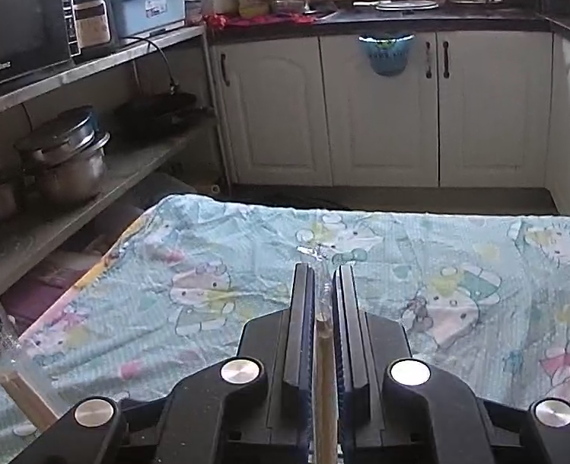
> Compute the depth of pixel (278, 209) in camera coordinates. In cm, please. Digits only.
70.0
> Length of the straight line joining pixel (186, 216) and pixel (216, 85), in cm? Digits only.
113.9
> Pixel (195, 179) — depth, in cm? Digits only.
173.9
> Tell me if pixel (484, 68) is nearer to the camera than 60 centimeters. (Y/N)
N
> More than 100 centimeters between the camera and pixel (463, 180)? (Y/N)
Y
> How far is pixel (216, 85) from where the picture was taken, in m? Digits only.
1.702
